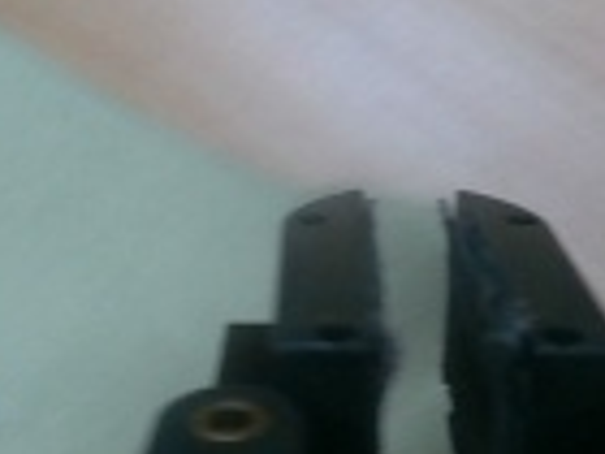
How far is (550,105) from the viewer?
6.55 inches

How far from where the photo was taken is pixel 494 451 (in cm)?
8.1

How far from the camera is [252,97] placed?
0.562 ft

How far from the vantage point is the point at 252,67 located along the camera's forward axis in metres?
0.174

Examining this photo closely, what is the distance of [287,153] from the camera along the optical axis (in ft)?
0.547

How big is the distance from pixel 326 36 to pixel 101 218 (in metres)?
0.053

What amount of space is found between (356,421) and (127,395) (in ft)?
0.254

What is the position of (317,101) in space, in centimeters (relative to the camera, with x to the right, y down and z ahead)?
(0.3, -2.3, 17.0)

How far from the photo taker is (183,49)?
0.176 m

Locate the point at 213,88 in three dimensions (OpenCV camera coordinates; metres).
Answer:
(-0.016, -0.025, 0.173)

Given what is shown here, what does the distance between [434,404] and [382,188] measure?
4.1 cm

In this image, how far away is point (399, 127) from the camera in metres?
0.167

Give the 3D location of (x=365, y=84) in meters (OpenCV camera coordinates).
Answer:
(0.011, -0.026, 0.171)

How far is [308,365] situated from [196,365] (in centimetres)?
7.3

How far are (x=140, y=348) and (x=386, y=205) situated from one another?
0.157ft

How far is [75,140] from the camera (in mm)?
169

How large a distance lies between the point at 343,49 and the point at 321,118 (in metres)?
0.015

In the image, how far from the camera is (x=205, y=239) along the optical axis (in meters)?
0.159
